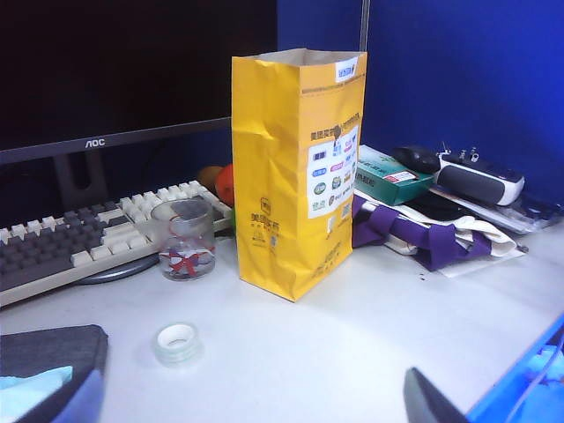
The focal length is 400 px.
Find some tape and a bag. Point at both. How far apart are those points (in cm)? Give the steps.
Tape: at (177, 342), depth ≈ 42.9 cm
Bag: at (296, 175), depth ≈ 41.8 cm
Gap in the image plane ≈ 21.8 cm
Depth gap = 42.9 - 41.8 = 1.1 cm
Distance = √(gap in the image plane² + depth gap²) = √(21.8² + 1.1²) = 21.8 cm
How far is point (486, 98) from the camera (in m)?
0.764
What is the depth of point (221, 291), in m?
0.514
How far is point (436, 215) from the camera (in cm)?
63.0
